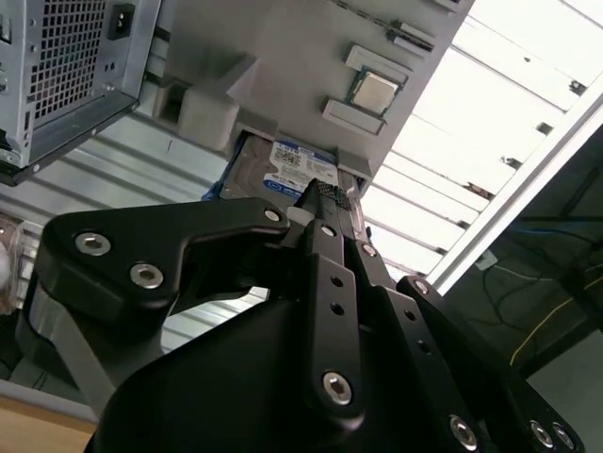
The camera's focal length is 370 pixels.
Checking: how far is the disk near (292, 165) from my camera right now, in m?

approximately 0.297 meters

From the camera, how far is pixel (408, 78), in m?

approximately 0.312 meters

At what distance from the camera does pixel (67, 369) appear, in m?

approximately 0.079 meters

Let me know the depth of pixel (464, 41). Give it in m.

approximately 0.312 meters

